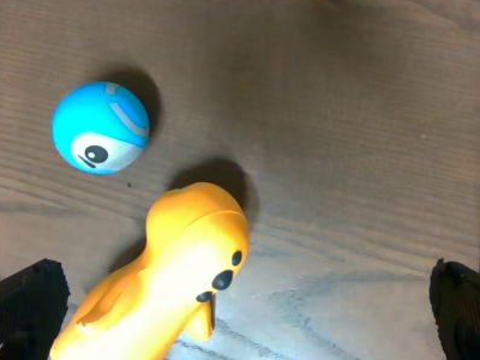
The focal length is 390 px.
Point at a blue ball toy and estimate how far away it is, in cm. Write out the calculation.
Location: (101, 125)
Endpoints: (67, 161), (133, 94)
Size in pixels = √((133 − 67)² + (161 − 94)²) = 94 px
Physical size ≈ 5.6 cm
Distance = focal length × physical size ÷ size in pixels = 390 × 5.6 ÷ 94 = 23.2 cm
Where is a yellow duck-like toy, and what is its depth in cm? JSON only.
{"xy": [149, 304], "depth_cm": 21.2}
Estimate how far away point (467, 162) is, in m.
0.278
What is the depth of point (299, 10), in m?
0.286
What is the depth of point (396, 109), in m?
0.281
